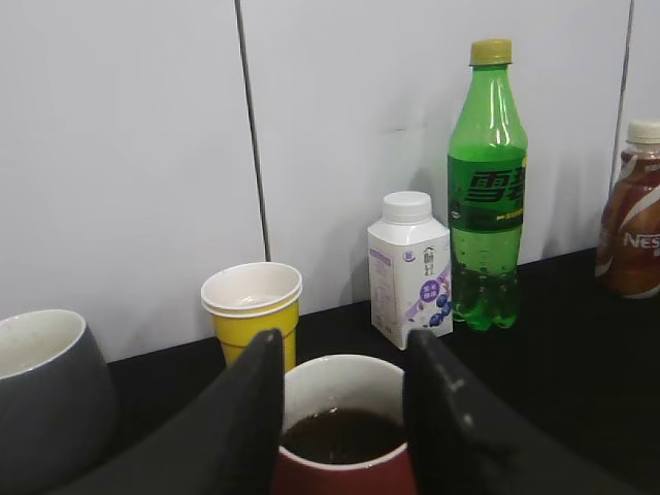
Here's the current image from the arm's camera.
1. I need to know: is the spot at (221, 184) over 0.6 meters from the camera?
No
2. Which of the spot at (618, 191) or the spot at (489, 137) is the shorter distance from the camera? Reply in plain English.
The spot at (489, 137) is the nearer one.
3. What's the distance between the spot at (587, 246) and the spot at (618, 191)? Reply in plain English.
Just about 0.139 meters.
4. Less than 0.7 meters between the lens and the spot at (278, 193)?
Yes
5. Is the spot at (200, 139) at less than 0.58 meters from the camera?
Yes
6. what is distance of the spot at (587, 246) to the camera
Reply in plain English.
About 0.590 meters.
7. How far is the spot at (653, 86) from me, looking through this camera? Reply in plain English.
0.558 meters, roughly.
